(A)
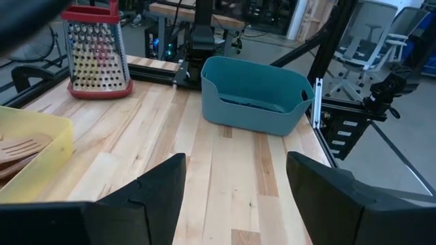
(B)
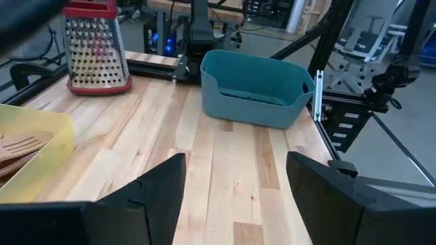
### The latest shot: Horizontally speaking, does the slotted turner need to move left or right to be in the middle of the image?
Right

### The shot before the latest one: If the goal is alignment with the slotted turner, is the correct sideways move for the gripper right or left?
Left

